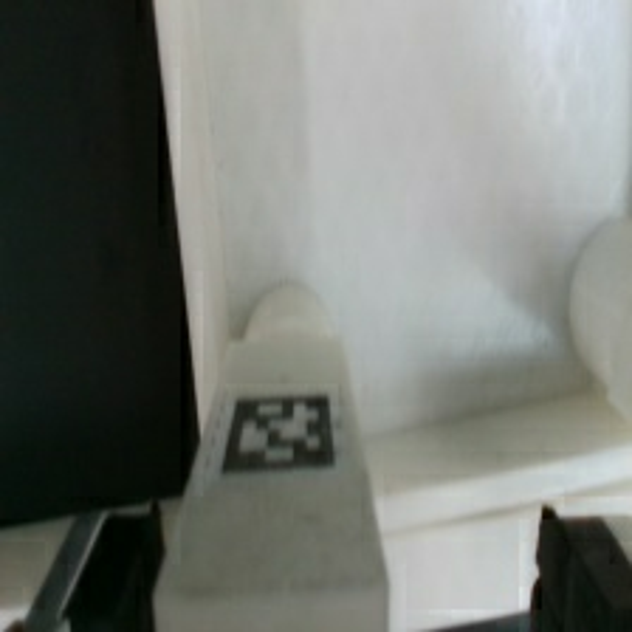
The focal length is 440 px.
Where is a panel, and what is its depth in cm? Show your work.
Pixel: (424, 255)
Edges: (224, 215), (608, 215)
Size in pixels = 608 - 224 = 384 px
Real size ~ 13.1 cm
Distance from the camera = focal length * real size / size in pixels = 440 * 13.1 / 384 = 15.0 cm
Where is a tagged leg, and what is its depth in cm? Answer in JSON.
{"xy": [283, 452], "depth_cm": 8.4}
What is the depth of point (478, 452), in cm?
14.6
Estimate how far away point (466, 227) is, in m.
0.152
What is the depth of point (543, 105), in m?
0.148
